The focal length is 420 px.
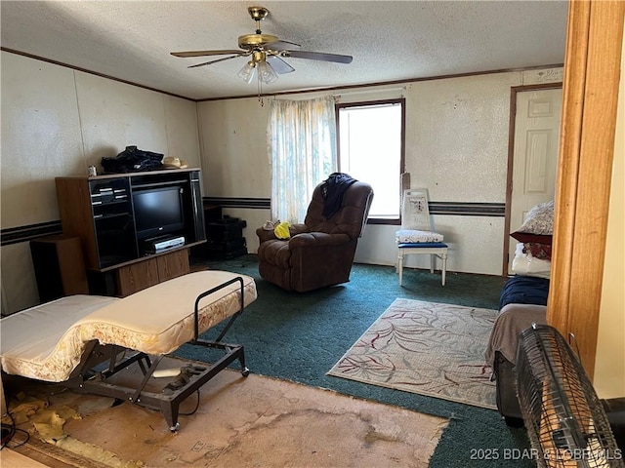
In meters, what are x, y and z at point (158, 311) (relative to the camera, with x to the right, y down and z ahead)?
(-0.76, 0.39, 2.09)

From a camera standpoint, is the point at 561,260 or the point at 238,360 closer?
the point at 561,260

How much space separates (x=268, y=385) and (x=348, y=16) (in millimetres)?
2456

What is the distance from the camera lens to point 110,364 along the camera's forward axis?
2.40 meters

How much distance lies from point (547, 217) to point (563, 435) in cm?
238

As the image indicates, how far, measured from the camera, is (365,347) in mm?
2996

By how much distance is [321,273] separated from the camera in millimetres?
4180

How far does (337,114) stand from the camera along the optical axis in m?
5.16

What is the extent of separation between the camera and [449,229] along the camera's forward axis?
481 centimetres

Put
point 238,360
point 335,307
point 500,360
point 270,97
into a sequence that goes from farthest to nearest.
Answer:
point 270,97 → point 335,307 → point 238,360 → point 500,360

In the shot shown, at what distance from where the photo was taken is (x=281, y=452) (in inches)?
77.2

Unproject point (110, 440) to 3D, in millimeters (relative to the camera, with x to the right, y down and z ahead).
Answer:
(-1005, 1029, 2100)

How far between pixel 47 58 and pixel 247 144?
2495 mm

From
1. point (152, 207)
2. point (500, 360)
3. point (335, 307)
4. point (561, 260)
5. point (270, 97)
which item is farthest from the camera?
point (270, 97)

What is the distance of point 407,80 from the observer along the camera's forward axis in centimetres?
471

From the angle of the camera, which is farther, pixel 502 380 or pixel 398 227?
pixel 398 227

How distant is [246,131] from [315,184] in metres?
1.29

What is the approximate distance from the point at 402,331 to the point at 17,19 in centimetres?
357

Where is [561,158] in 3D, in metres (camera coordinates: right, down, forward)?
(0.52, -0.16, 0.87)

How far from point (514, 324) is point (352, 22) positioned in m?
2.26

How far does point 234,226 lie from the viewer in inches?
229

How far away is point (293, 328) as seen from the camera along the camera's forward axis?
3363 mm

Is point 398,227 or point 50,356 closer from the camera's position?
point 50,356
